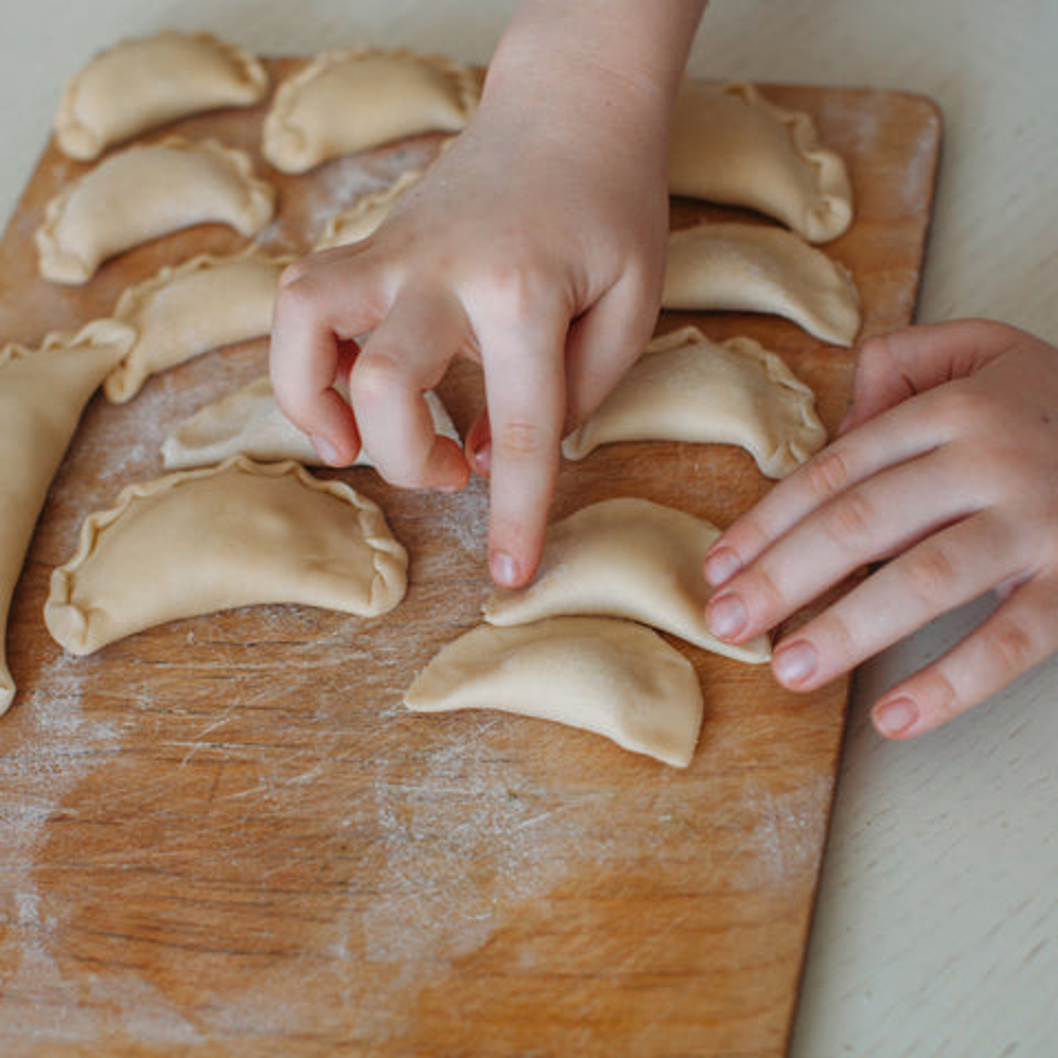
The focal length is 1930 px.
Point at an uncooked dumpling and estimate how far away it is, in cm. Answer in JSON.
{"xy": [225, 554], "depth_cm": 49.7}
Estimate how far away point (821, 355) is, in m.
0.532
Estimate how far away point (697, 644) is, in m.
0.482
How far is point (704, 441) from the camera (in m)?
0.516
